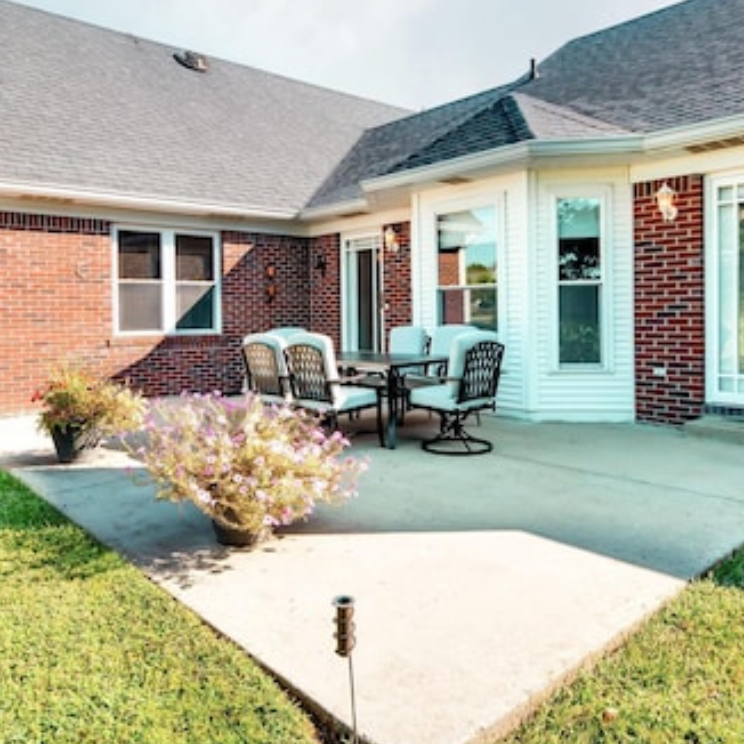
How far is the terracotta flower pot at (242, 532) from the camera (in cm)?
372.9
